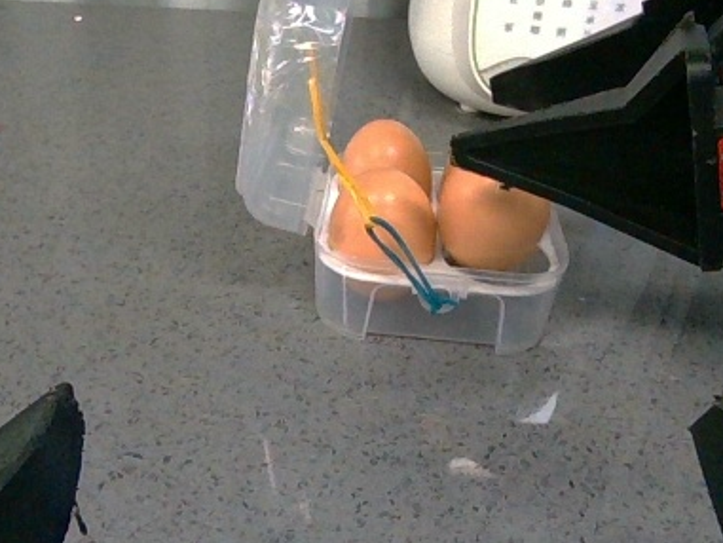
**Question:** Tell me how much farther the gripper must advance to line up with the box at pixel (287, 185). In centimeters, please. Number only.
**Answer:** 18.5

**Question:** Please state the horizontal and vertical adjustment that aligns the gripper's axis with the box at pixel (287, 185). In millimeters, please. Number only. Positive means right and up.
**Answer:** [-22, -52]

